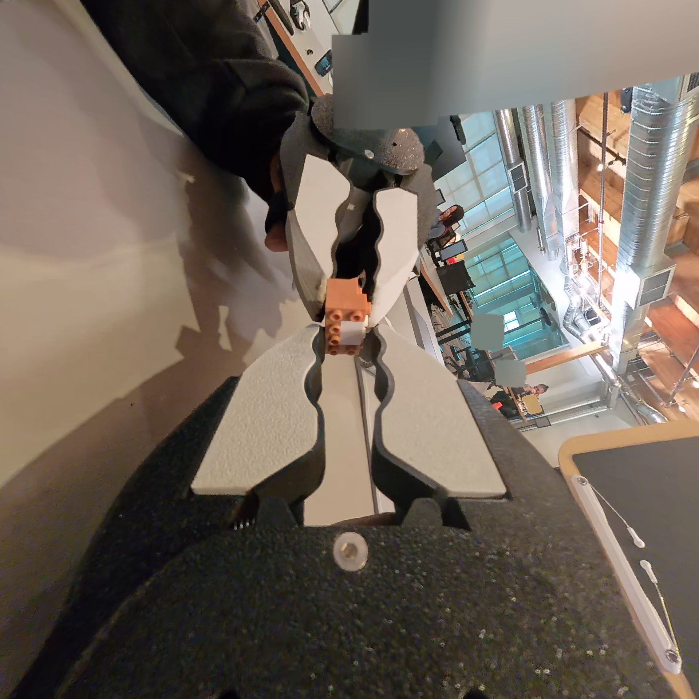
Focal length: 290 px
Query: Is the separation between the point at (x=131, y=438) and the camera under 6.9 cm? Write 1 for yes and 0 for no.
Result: 0
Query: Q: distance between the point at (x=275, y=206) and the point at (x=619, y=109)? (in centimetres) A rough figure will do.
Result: 514 cm
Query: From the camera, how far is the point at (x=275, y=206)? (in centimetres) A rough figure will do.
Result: 18 cm
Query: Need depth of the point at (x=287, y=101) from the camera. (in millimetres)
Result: 223 mm
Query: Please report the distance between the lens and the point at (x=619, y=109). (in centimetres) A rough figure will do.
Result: 332 cm
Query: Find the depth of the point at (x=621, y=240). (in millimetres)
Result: 3447 mm
